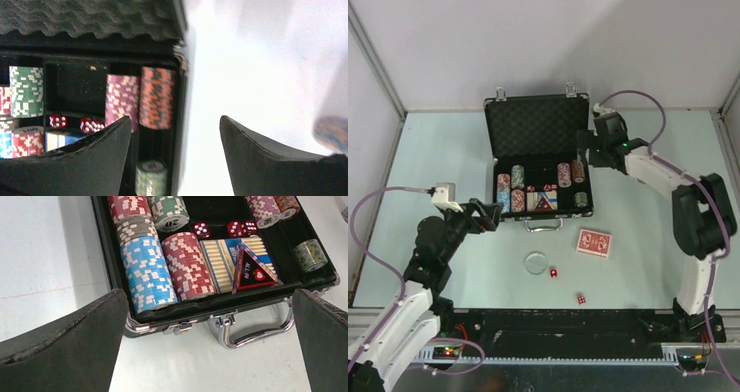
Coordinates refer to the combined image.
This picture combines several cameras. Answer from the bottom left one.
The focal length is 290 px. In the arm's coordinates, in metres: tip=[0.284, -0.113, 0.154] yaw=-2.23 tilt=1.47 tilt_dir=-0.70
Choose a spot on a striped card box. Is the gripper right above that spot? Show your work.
Striped card box: at (224, 264)
Going straight down, the gripper lands at: (139, 361)
Gap right in the image ~ 0.074 m
Gap up in the image ~ 0.108 m
Image right, in the arm's axes = (cos(yaw), sin(yaw)) = (cos(-2.23), sin(-2.23)) = (-0.612, -0.790)
Image up, in the arm's axes = (-sin(yaw), cos(yaw)) = (0.790, -0.612)
Move = gap right * image right + gap up * image up = 0.074 * (-0.612, -0.790) + 0.108 * (0.790, -0.612) = (0.040, -0.125) m
New position = tip + move = (0.284, -0.113) + (0.040, -0.125) = (0.324, -0.238) m
Length of the move = sqrt(0.040**2 + (-0.125)**2) = 0.131 m
Lined up (within 0.02 m)? 0.131 >= 0.02, so no
